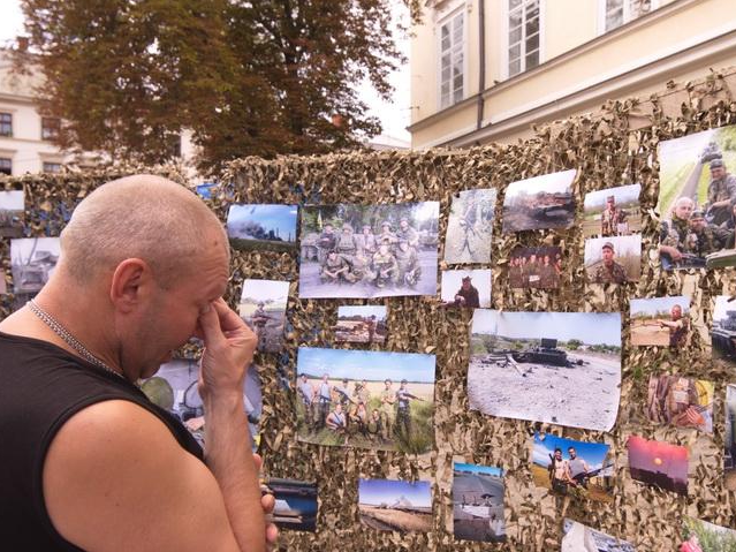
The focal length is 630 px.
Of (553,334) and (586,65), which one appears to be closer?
(553,334)

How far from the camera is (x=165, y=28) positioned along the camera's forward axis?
40.4 feet

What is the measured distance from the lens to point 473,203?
9.45 feet

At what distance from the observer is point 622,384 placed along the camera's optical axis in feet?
7.62

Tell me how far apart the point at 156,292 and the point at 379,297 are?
1.80 metres

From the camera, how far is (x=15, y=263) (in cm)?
377

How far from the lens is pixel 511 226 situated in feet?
8.95

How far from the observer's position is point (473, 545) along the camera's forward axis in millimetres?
2826

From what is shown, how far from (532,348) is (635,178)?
801 mm

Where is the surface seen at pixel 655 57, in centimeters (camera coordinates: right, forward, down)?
(483, 1047, -365)

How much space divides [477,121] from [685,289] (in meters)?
13.6

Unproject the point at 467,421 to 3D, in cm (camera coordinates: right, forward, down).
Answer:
(46, 283, 67)

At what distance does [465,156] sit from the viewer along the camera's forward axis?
294 cm

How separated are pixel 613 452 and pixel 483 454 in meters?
0.63

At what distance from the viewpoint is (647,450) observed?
7.23 ft

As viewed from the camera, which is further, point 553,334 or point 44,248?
point 44,248

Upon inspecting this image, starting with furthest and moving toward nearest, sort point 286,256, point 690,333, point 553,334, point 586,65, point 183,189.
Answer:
point 586,65, point 286,256, point 553,334, point 690,333, point 183,189

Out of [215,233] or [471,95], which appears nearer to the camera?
[215,233]

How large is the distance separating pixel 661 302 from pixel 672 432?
0.46m

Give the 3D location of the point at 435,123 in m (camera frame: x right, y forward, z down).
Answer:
(1.86, 17.11, -4.07)

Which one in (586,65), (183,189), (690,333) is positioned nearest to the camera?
(183,189)

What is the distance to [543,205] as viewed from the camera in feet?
8.59

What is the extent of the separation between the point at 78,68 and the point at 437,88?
28.9 feet
